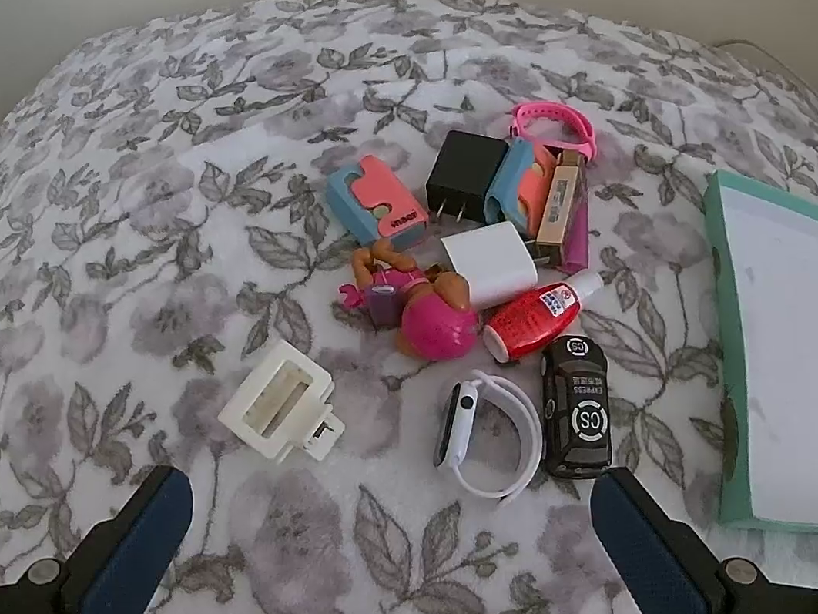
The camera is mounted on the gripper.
Is the white clip seen at (276, 412) small enough across to fit a 1 inch opening?
=> no
Based on this photo, what's the distance between the white clip seen at (276, 412) and the white watch seen at (499, 391)? I need it in inches. Roughly is fine. Don't use digits.
=> four inches
Estimate the distance between the camera and the white watch seen at (499, 391). I need it in inches. Roughly is fine. Don't use digits.
=> nine inches
